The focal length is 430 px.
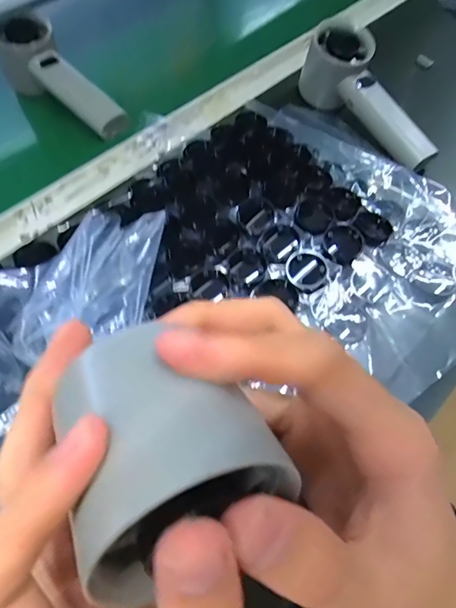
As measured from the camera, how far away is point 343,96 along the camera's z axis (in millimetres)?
401

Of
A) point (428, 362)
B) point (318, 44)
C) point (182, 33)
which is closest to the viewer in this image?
point (428, 362)

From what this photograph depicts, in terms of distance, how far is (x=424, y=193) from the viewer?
0.350 m

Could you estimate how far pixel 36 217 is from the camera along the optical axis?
354 millimetres

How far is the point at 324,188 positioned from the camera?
35.7 centimetres

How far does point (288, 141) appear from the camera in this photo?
0.389m

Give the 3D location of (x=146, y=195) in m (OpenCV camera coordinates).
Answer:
(-0.068, -0.090, 0.355)

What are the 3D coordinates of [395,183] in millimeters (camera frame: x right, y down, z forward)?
(145, -104, 372)

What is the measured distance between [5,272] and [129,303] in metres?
0.126

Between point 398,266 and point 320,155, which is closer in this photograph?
point 398,266

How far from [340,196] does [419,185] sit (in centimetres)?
6.5

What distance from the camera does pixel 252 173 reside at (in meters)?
0.363

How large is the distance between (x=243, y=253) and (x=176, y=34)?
1.016 metres

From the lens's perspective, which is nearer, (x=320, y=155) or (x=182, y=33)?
(x=320, y=155)

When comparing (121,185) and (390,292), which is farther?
(121,185)

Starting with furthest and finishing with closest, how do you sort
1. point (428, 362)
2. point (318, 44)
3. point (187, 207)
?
1. point (318, 44)
2. point (187, 207)
3. point (428, 362)

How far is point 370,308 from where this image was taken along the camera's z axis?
315 mm

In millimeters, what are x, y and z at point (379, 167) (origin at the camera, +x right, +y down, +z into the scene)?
(126, -114, 357)

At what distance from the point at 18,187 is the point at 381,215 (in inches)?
15.40

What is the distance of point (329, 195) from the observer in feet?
1.157

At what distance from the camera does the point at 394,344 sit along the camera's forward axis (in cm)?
30.4

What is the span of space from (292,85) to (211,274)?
256 millimetres

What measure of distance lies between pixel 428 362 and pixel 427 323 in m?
0.030
